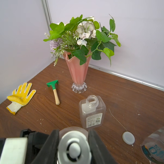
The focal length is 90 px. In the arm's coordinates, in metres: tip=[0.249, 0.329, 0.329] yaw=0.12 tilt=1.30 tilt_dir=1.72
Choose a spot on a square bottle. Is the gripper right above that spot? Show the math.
Square bottle: pixel (91, 113)
Spot straight below the gripper: (70, 135)
Offset right in the image ≈ 0.055 m
Offset up in the image ≈ 0.134 m
Image right, in the arm's axes = (cos(yaw), sin(yaw)) = (cos(0.12), sin(0.12)) = (0.993, 0.120)
Image up, in the arm's axes = (-sin(yaw), cos(yaw)) = (-0.120, 0.993)
Move = offset right × image right + offset up × image up = 0.055 × (0.993, 0.120) + 0.134 × (-0.120, 0.993) = (0.039, 0.140) m
Target = tip + move = (0.249, 0.329) + (0.039, 0.140) = (0.288, 0.469) m
Distance to move = √(0.039² + 0.140²) = 0.145 m
Lined up (within 0.02 m)? 0.145 ≥ 0.02, so no
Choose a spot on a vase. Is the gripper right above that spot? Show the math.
Vase: pixel (77, 73)
Spot straight below the gripper: (70, 135)
Offset right in the image ≈ 0.018 m
Offset up in the image ≈ 0.331 m
Image right, in the arm's axes = (cos(yaw), sin(yaw)) = (cos(0.12), sin(0.12)) = (0.993, 0.120)
Image up, in the arm's axes = (-sin(yaw), cos(yaw)) = (-0.120, 0.993)
Move = offset right × image right + offset up × image up = 0.018 × (0.993, 0.120) + 0.331 × (-0.120, 0.993) = (-0.022, 0.331) m
Target = tip + move = (0.249, 0.329) + (-0.022, 0.331) = (0.227, 0.660) m
Distance to move = √((-0.022)² + 0.331²) = 0.332 m
Lined up (within 0.02 m)? 0.332 ≥ 0.02, so no
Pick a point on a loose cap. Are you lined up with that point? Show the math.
Loose cap: pixel (128, 138)
Spot straight below the gripper: (70, 135)
Offset right in the image ≈ 0.197 m
Offset up in the image ≈ 0.094 m, after correcting for the viewing angle (in raw pixels, the point is below the landing spot)
Image right, in the arm's axes = (cos(yaw), sin(yaw)) = (cos(0.12), sin(0.12)) = (0.993, 0.120)
Image up, in the arm's axes = (-sin(yaw), cos(yaw)) = (-0.120, 0.993)
Move = offset right × image right + offset up × image up = 0.197 × (0.993, 0.120) + 0.094 × (-0.120, 0.993) = (0.184, 0.117) m
Target = tip + move = (0.249, 0.329) + (0.184, 0.117) = (0.433, 0.446) m
Distance to move = √(0.184² + 0.117²) = 0.218 m
Lined up (within 0.02 m)? 0.218 ≥ 0.02, so no
